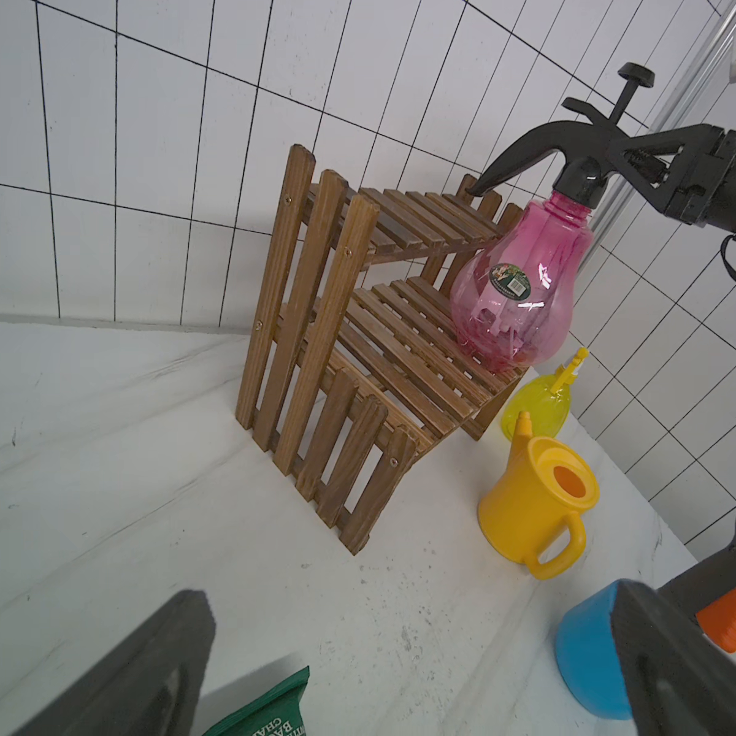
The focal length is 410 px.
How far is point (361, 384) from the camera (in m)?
0.373
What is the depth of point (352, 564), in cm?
41.2
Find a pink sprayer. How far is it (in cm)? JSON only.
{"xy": [515, 284], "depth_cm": 41.8}
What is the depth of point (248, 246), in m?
0.544
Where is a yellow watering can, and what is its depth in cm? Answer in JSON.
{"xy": [548, 486], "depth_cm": 43.2}
